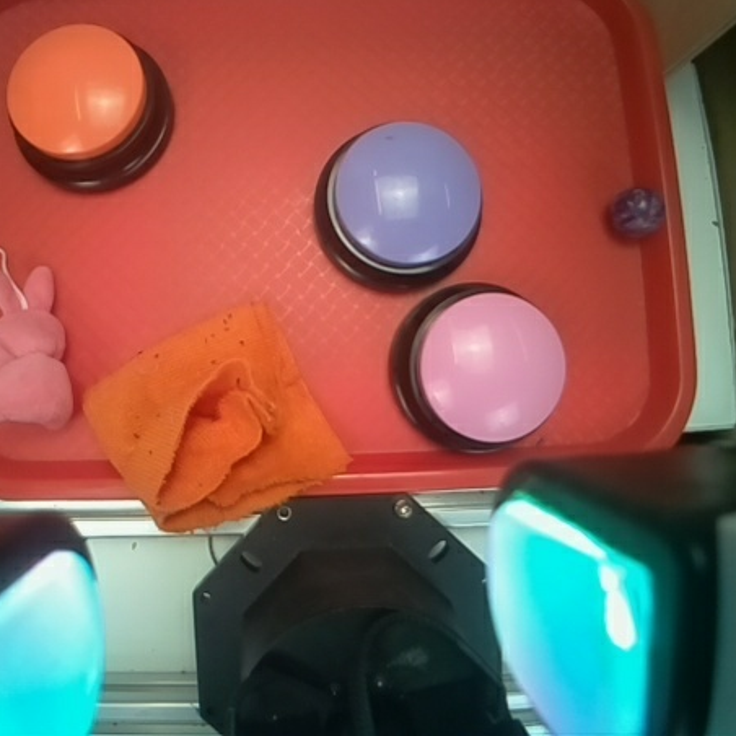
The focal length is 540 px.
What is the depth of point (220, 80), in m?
0.286
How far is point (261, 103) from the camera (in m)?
0.287
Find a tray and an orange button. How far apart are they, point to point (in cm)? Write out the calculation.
Tray: at (525, 56), depth ≈ 29.4 cm
Orange button: at (75, 93), depth ≈ 24.5 cm
Gap across the image ≈ 23.7 cm
Depth gap = 29.4 - 24.5 = 4.9 cm
Total distance = sqrt(gap across the image^2 + depth gap^2) = sqrt(23.7^2 + 4.9^2) = 24.2 cm
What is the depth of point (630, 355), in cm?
28.1
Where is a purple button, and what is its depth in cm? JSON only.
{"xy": [404, 199], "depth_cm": 25.4}
